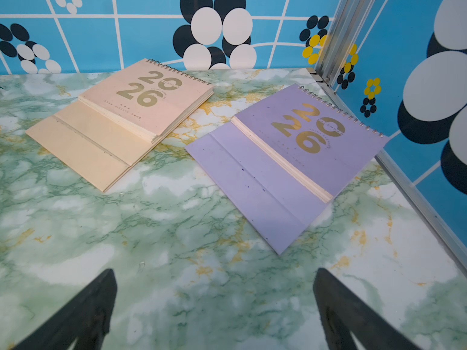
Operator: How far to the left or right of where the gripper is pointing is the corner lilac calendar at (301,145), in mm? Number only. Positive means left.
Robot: -112
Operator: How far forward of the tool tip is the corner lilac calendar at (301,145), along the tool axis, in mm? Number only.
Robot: 174
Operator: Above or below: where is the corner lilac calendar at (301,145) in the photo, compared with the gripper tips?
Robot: above
